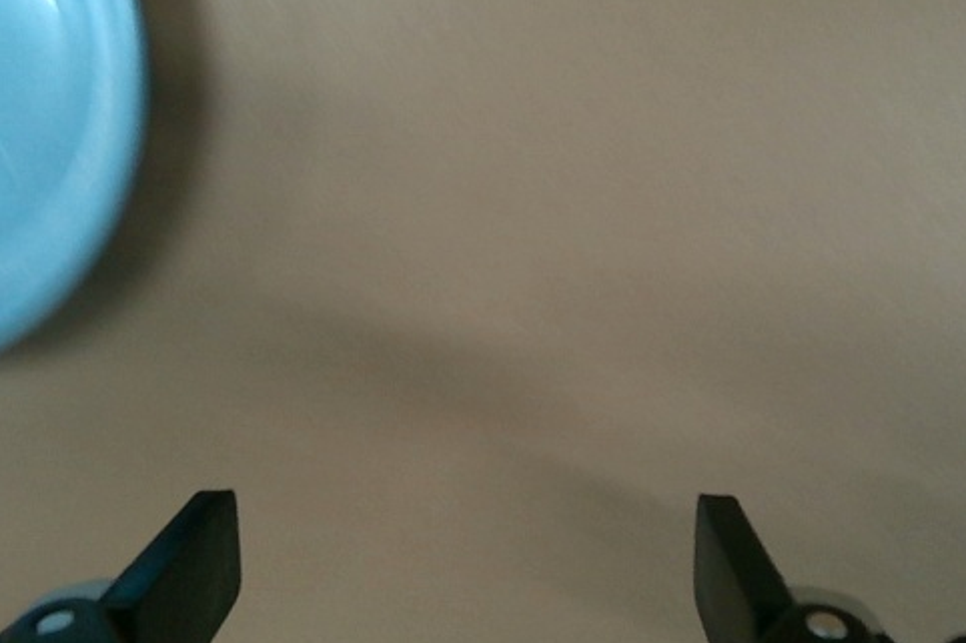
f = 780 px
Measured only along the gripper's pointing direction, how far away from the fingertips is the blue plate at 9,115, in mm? 96 mm
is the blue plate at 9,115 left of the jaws yes
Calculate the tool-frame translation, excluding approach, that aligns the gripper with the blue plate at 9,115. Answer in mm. left by 155 mm and up by 97 mm
